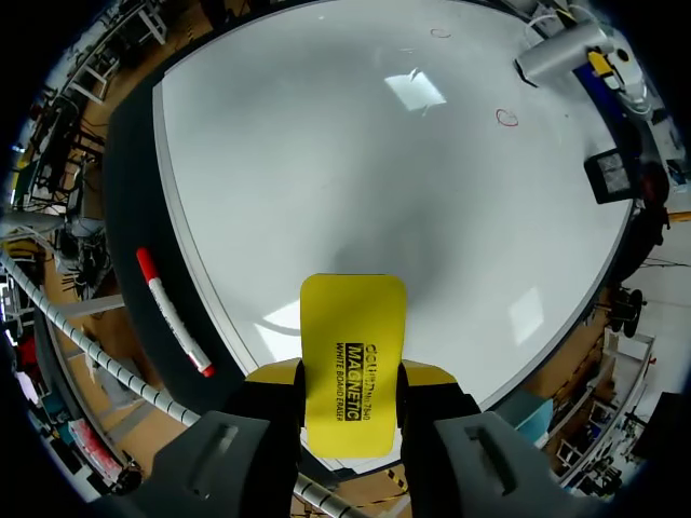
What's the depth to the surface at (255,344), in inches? Depth: 6.6 in.
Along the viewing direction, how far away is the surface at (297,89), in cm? Around 16.4 cm.
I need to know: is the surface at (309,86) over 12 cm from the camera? Yes
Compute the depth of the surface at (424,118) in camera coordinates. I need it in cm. That's 17.1 cm.
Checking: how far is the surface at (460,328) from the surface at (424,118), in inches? About 7.6 in.
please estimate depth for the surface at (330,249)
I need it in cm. The surface at (330,249) sits about 16.9 cm away.
